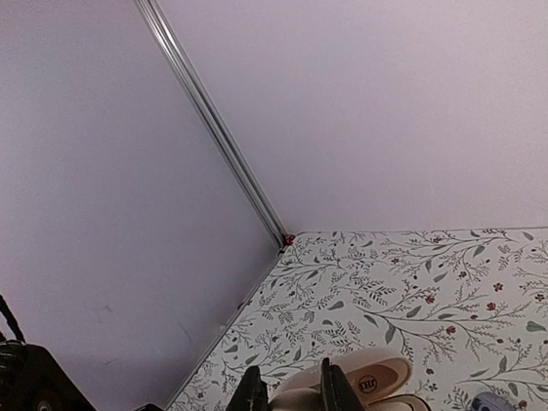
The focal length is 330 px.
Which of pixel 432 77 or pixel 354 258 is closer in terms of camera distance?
pixel 432 77

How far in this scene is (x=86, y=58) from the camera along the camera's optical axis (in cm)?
54.1

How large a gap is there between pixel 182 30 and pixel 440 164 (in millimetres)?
595

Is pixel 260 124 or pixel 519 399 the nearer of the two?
pixel 519 399

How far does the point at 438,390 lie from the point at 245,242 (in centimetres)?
57.1

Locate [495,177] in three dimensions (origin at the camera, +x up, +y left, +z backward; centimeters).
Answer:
(5.0, -37.5, -47.7)

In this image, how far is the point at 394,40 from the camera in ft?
1.449

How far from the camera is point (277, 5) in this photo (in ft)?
1.656

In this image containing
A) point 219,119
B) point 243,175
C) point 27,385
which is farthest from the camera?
point 243,175

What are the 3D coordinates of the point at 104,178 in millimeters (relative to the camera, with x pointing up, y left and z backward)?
(52, 323, -577)

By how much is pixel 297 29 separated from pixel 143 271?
1.771 ft

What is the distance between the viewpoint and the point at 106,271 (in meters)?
0.570

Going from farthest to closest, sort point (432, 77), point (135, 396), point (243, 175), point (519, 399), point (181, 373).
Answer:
point (243, 175) → point (181, 373) → point (135, 396) → point (432, 77) → point (519, 399)

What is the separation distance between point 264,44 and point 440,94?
12.84 inches

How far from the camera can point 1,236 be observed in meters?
0.428

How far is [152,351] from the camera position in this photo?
2.033ft

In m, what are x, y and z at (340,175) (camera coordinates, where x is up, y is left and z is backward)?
(0.062, -0.136, -0.674)

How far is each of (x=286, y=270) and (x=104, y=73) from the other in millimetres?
582

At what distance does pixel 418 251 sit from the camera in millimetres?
598

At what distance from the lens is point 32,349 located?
7.8cm

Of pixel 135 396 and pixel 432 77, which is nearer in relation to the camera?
pixel 432 77

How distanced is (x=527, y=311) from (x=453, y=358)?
0.441ft

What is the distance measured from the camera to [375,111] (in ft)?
1.774
